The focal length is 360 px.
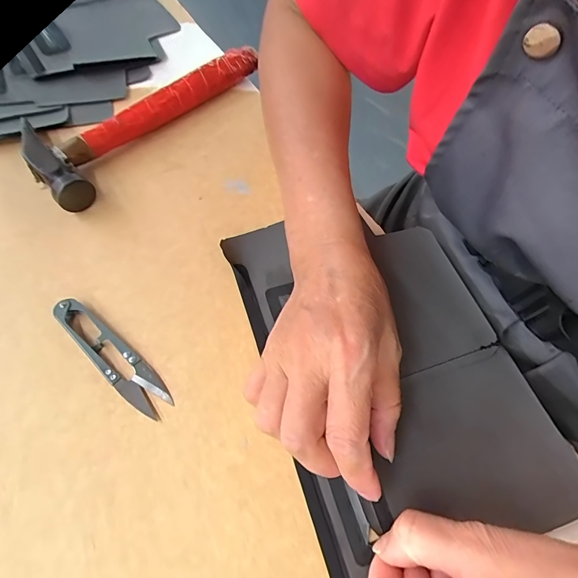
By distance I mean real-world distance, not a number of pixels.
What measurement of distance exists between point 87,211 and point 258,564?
274mm

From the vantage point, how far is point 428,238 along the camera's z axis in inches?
11.93

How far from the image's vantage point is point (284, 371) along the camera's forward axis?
0.20 meters

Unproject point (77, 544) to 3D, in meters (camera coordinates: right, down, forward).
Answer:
(-0.114, 0.137, 0.195)

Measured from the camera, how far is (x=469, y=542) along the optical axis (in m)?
0.16

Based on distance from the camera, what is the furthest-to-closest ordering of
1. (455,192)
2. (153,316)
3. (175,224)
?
1. (175,224)
2. (153,316)
3. (455,192)

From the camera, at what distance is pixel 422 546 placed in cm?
17.1

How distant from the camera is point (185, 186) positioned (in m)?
0.32

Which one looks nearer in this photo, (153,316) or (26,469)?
(26,469)

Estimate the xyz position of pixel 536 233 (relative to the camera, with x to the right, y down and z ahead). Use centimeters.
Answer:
(12.8, -2.8, 18.7)

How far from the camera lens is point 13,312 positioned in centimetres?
25.4

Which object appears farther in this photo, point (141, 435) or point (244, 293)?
point (244, 293)

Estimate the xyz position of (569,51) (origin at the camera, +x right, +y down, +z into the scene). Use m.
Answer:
(0.117, -0.099, 0.151)

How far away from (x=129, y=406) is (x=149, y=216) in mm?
151

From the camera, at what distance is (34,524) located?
197 millimetres

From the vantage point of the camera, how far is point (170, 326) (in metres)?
0.26

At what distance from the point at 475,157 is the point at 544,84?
0.05 metres

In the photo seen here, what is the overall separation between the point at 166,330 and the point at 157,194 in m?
0.13

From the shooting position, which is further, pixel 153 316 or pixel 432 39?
pixel 153 316

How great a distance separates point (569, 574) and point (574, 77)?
20.0cm

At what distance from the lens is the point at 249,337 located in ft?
0.84

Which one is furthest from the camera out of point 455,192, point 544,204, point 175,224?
point 175,224

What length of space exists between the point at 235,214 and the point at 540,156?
0.21 m
